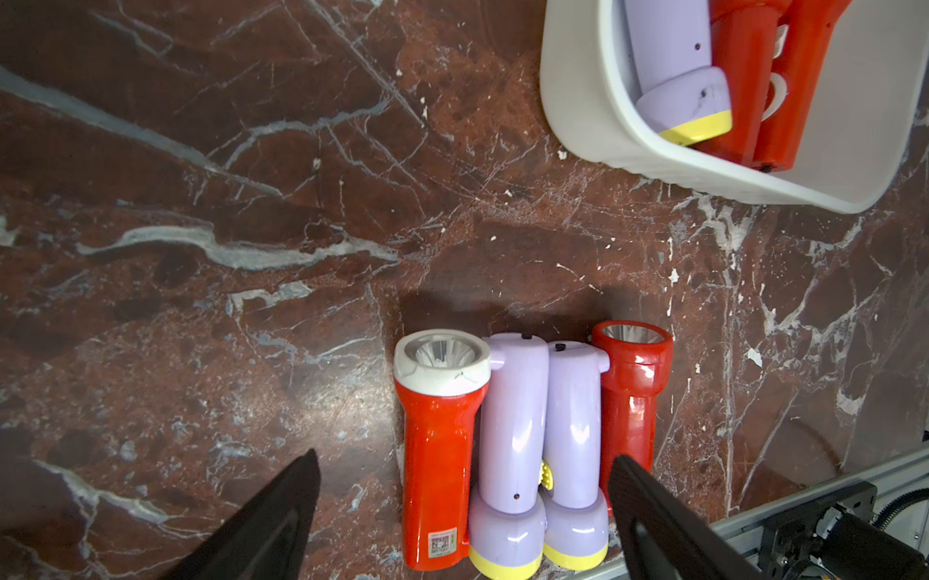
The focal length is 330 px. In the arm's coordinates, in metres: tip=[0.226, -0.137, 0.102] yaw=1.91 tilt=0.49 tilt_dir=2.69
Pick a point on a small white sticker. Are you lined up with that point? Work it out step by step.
Small white sticker: pixel (442, 544)
Where the gripper would land: (421, 395)
Error right in the picture ≈ 0.013 m
Error up in the picture ≈ -0.086 m
Picture right, in the arm's axes = (cos(yaw), sin(yaw)) = (cos(1.91), sin(1.91)) = (-0.333, 0.943)
Picture up, in the arm's axes = (-sin(yaw), cos(yaw)) = (-0.943, -0.333)
Move = error right × picture right + error up × picture up = 0.013 × (-0.333, 0.943) + (-0.086) × (-0.943, -0.333) = (0.077, 0.041) m
New position = tip + move = (0.226, -0.137) + (0.077, 0.041) = (0.303, -0.096) m
Length of the move = √(0.077² + 0.041²) = 0.087 m
Lined up (within 0.02 m)? 0.087 ≥ 0.02, so no
